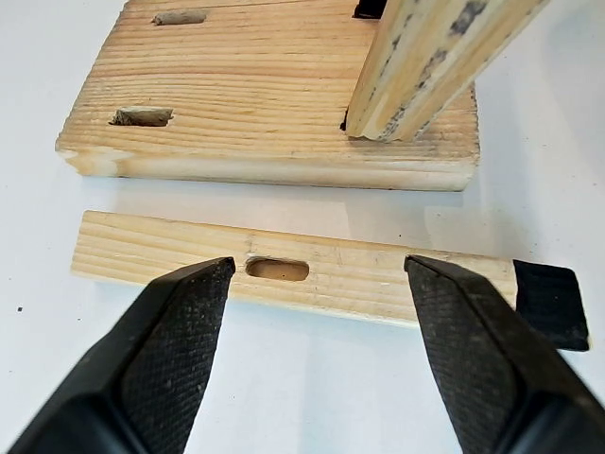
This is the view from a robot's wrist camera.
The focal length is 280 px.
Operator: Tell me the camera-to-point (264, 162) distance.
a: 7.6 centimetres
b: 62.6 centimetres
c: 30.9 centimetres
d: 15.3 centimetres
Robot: d: 15.3 centimetres
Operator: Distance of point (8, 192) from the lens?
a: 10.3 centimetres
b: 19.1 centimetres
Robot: b: 19.1 centimetres
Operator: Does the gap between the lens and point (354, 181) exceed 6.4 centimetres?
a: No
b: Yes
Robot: b: Yes
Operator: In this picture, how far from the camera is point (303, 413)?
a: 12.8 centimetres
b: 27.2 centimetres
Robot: a: 12.8 centimetres
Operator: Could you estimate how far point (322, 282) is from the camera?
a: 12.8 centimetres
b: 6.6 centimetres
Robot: a: 12.8 centimetres
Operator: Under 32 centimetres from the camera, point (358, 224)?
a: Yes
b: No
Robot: a: Yes
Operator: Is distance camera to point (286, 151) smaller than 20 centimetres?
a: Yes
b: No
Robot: a: Yes
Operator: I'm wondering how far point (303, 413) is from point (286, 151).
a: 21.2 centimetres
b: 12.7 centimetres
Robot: b: 12.7 centimetres
